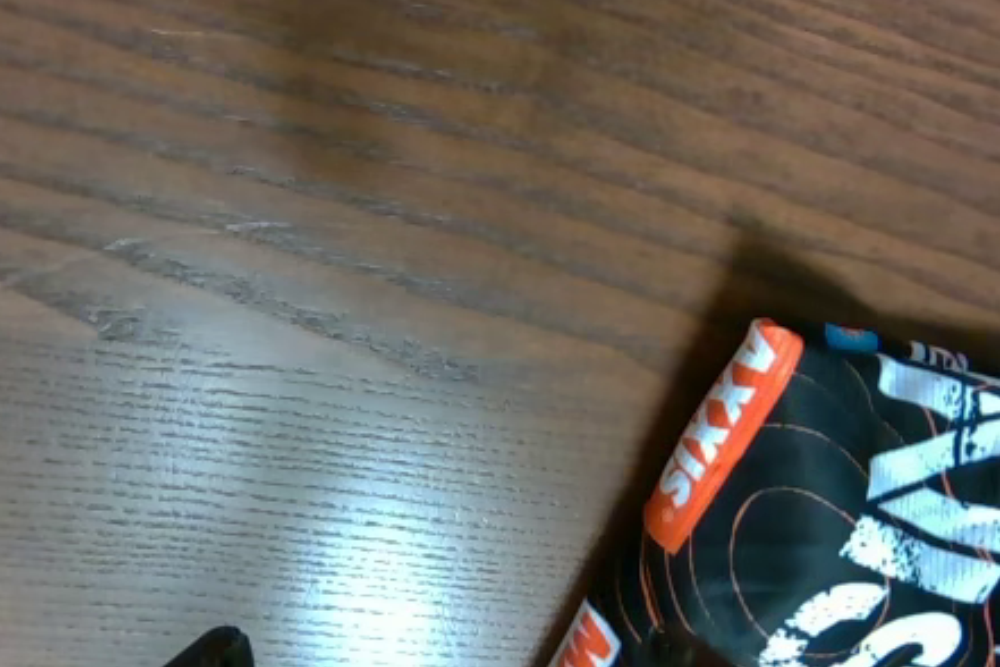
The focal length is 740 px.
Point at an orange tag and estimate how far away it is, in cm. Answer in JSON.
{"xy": [731, 414], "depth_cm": 17.5}
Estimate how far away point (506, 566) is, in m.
0.217
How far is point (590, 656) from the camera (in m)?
0.212
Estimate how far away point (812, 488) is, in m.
0.177
